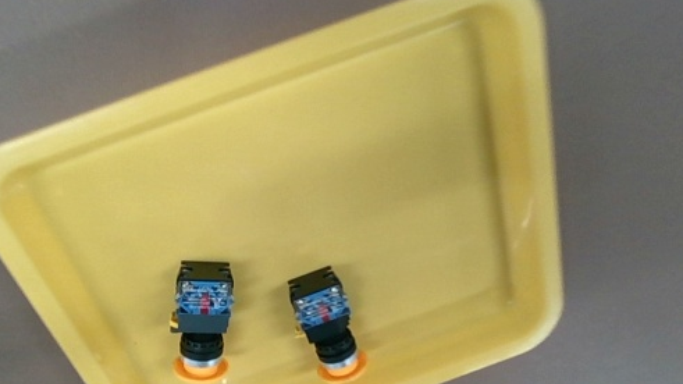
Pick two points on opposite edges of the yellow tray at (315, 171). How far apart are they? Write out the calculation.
Real size: about 33.5 cm
Opposite edges: (46, 326), (552, 145)
Size in the image = sqrt((552 - 46)^2 + (326 - 145)^2) = 537 px
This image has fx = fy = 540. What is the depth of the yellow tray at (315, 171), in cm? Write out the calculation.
Depth = focal length * real size / size in the image = 540 * 33.5 / 537 = 33.7 cm
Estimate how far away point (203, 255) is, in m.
0.358
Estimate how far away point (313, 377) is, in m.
0.418
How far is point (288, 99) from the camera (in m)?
0.321
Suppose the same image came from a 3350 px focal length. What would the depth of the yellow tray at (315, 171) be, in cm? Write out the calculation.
Depth = focal length * real size / size in the image = 3350 * 33.5 / 537 = 209.0 cm
